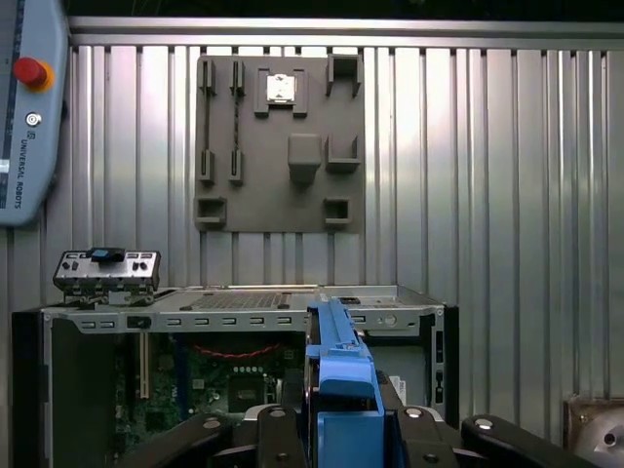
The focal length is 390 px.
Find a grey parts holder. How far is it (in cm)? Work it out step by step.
Position in the image: (280, 148)
Edge pixels: (279, 231), (280, 58)
Span in pixels = √((280 − 279)² + (231 − 58)²) = 173 px
Physical span ≈ 21.4 cm
Depth = focal length × physical span ÷ span in pixels = 390 × 21.4 ÷ 173 = 48.2 cm
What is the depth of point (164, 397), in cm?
45.9
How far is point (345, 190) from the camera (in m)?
0.48
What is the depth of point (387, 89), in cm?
48.7
